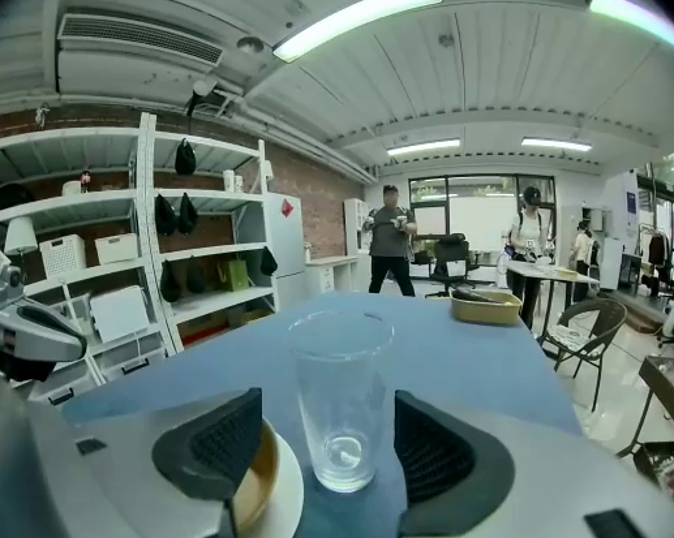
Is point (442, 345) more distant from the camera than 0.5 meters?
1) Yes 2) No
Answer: 2
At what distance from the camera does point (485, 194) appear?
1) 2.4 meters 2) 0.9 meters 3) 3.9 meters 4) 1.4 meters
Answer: 3
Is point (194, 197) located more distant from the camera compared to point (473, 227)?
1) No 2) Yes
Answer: 1
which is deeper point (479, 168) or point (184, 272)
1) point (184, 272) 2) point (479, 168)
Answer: 2
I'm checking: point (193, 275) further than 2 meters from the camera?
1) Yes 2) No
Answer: 2
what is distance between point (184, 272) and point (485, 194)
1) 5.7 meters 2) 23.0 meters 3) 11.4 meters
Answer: 1
